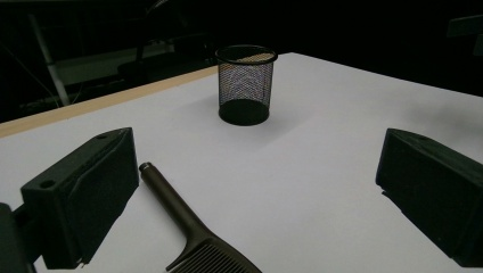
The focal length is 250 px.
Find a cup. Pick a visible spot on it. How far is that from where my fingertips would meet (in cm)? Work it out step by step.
Where the fingertips would meet: at (263, 140), depth ≈ 11.2 cm
Cup: at (242, 82), depth ≈ 34.0 cm
Forward = object depth - fingertip depth = 34.0 - 11.2 = 22.8 cm
Right of the fingertips ≈ -0.9 cm
Down from the fingertips ≈ -7.7 cm
Straight-line distance = √(forward² + right² + down²) = √(22.8² + (-0.9)² + (-7.7)²) = 24.1 cm
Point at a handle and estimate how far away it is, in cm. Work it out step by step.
Location: (190, 224)
Edge pixels: (164, 207), (178, 195)
Size in pixels = √((178 - 164)² + (207 - 195)²) = 18 px
Physical size ≈ 1.6 cm
Depth = focal length × physical size / size in pixels = 250 × 1.6 / 18 = 22.2 cm
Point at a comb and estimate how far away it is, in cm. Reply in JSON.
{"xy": [209, 255], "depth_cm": 19.2}
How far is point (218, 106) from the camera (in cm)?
43.0
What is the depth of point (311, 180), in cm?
28.3
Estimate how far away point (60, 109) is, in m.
0.450
